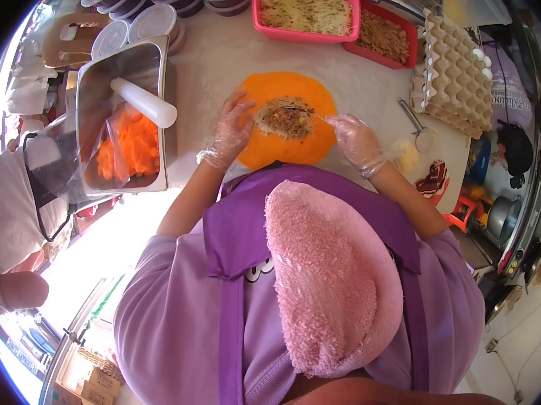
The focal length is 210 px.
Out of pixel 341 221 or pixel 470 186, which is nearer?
pixel 341 221

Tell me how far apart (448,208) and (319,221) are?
730mm

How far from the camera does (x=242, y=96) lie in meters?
0.37

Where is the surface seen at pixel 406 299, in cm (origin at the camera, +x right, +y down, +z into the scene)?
(11.6, 8.4, 13.5)

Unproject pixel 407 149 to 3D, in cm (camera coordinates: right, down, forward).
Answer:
(35.2, -14.1, 44.1)

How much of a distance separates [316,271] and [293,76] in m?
0.47

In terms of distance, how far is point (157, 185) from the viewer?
1.205 ft

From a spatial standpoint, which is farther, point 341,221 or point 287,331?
point 341,221

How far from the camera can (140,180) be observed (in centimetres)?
42.4

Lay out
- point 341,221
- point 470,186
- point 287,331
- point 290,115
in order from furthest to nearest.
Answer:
point 470,186 > point 290,115 > point 341,221 > point 287,331

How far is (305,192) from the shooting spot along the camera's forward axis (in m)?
0.17

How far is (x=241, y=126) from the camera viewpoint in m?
0.38

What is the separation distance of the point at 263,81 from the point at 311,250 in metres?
0.43

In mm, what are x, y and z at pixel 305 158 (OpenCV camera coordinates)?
(86, -108, 498)

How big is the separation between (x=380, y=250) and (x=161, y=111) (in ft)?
1.08

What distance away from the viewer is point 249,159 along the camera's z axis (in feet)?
1.62

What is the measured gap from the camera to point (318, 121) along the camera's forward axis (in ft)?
1.52

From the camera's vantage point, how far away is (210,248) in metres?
0.18

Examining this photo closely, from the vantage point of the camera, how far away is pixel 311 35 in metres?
0.29

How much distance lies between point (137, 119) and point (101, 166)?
0.14 metres

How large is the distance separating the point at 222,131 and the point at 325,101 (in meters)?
0.27

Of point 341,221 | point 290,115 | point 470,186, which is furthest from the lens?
point 470,186
